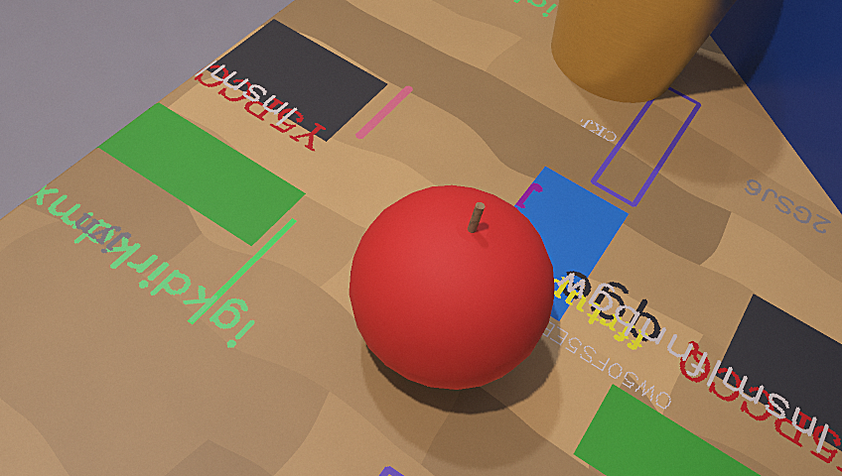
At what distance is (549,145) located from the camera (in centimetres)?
34.3

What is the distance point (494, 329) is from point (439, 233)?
1.16 inches

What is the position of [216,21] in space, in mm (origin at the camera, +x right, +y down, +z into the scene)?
(-344, -366, 1487)

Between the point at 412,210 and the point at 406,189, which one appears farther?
the point at 406,189

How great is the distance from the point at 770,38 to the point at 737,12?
2.3 centimetres

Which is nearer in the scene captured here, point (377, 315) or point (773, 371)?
point (377, 315)

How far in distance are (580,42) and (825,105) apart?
9.9 cm

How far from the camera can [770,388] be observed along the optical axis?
0.291 meters

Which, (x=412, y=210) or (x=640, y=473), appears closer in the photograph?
(x=412, y=210)

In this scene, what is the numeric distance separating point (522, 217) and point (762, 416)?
107 mm

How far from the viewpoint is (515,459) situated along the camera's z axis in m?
0.259

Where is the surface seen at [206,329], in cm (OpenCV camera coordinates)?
(-6.5, 2.8, 26.8)

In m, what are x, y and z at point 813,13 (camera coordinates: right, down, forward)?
(0.154, -0.088, 0.345)

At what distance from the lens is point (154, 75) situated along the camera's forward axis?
1385 mm

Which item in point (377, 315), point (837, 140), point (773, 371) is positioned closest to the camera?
point (377, 315)

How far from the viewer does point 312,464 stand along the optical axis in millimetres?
248

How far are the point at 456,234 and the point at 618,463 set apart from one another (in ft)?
0.294

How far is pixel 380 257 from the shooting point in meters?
0.239

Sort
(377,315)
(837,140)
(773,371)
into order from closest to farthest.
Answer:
(377,315), (773,371), (837,140)

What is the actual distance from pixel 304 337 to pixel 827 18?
235mm

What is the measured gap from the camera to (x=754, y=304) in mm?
311

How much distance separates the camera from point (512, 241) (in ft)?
0.786

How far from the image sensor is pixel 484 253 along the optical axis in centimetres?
23.4
